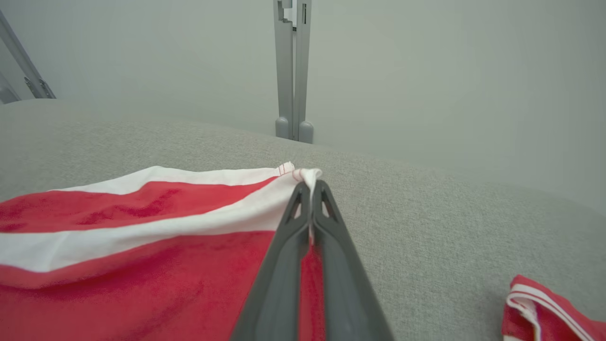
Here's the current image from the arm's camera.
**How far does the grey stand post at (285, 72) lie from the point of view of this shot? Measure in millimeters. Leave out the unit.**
567

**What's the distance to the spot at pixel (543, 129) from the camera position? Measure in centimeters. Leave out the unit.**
48.3

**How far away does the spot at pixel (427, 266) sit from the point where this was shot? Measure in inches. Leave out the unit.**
7.9

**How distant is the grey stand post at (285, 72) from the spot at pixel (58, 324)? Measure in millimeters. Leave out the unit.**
556

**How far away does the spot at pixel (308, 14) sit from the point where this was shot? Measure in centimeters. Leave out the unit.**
47.8

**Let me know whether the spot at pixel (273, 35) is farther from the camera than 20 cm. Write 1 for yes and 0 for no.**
1

